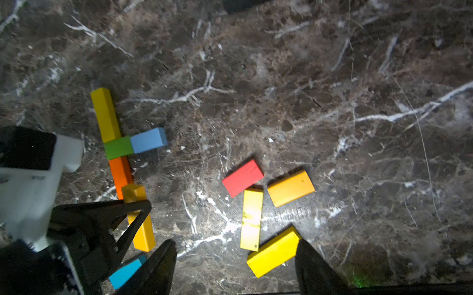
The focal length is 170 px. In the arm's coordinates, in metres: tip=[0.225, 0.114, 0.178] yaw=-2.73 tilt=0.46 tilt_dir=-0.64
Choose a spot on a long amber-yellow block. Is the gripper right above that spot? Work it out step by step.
Long amber-yellow block: at (253, 195)
Spot straight below the gripper: (260, 180)
Gap right in the picture ≈ -0.010 m
Gap up in the picture ≈ -0.023 m
Picture right, in the arm's axes = (cos(yaw), sin(yaw)) = (cos(-2.73), sin(-2.73)) = (-0.916, -0.400)
Picture up, in the arm's axes = (-sin(yaw), cos(yaw)) = (0.400, -0.916)
Move = gap right * picture right + gap up * picture up = -0.010 * (-0.916, -0.400) + (-0.023) * (0.400, -0.916) = (0.000, 0.025) m
Goal = tip + move = (0.225, 0.114) + (0.000, 0.025) = (0.225, 0.139) m
Distance to move = sqrt(0.000^2 + 0.025^2) = 0.025 m
Lined up (within 0.02 m)? 0.025 >= 0.02, so no
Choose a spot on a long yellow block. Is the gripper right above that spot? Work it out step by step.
Long yellow block: at (278, 250)
Spot straight below the gripper: (260, 180)
Gap right in the picture ≈ 0.028 m
Gap up in the picture ≈ -0.100 m
Picture right, in the arm's axes = (cos(yaw), sin(yaw)) = (cos(-2.73), sin(-2.73)) = (-0.916, -0.400)
Picture up, in the arm's axes = (-sin(yaw), cos(yaw)) = (0.400, -0.916)
Move = gap right * picture right + gap up * picture up = 0.028 * (-0.916, -0.400) + (-0.100) * (0.400, -0.916) = (-0.066, 0.080) m
Goal = tip + move = (0.225, 0.114) + (-0.066, 0.080) = (0.159, 0.194) m
Distance to move = sqrt((-0.066)^2 + 0.080^2) = 0.104 m
Lined up (within 0.02 m)? 0.104 >= 0.02, so no
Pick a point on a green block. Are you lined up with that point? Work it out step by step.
Green block: at (119, 148)
Spot straight below the gripper: (260, 180)
Gap right in the picture ≈ -0.252 m
Gap up in the picture ≈ 0.039 m
Picture right, in the arm's axes = (cos(yaw), sin(yaw)) = (cos(-2.73), sin(-2.73)) = (-0.916, -0.400)
Picture up, in the arm's axes = (-sin(yaw), cos(yaw)) = (0.400, -0.916)
Move = gap right * picture right + gap up * picture up = -0.252 * (-0.916, -0.400) + 0.039 * (0.400, -0.916) = (0.246, 0.065) m
Goal = tip + move = (0.225, 0.114) + (0.246, 0.065) = (0.471, 0.179) m
Distance to move = sqrt(0.246^2 + 0.065^2) = 0.254 m
Lined up (within 0.02 m)? 0.254 >= 0.02, so no
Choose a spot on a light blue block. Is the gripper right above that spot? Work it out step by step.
Light blue block: at (148, 140)
Spot straight below the gripper: (260, 180)
Gap right in the picture ≈ -0.190 m
Gap up in the picture ≈ 0.052 m
Picture right, in the arm's axes = (cos(yaw), sin(yaw)) = (cos(-2.73), sin(-2.73)) = (-0.916, -0.400)
Picture up, in the arm's axes = (-sin(yaw), cos(yaw)) = (0.400, -0.916)
Move = gap right * picture right + gap up * picture up = -0.190 * (-0.916, -0.400) + 0.052 * (0.400, -0.916) = (0.195, 0.028) m
Goal = tip + move = (0.225, 0.114) + (0.195, 0.028) = (0.420, 0.142) m
Distance to move = sqrt(0.195^2 + 0.028^2) = 0.197 m
Lined up (within 0.02 m)? 0.197 >= 0.02, so no
